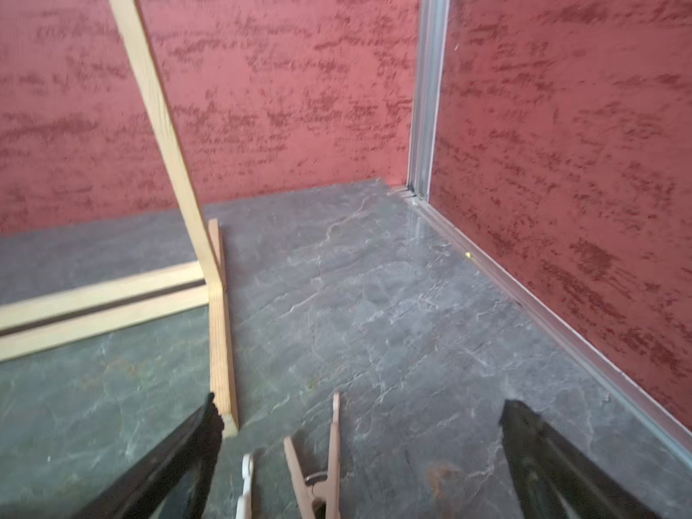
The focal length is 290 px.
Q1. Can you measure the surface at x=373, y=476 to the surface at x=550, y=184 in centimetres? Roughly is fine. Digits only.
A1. 31

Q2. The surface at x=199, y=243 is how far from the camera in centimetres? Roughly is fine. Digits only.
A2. 25

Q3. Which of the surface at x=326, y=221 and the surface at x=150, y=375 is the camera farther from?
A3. surface at x=326, y=221

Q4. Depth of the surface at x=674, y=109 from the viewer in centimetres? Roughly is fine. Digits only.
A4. 20

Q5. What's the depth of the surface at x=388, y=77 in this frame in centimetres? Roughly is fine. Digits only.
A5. 47

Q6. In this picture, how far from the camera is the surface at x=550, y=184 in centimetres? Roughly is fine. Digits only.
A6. 30

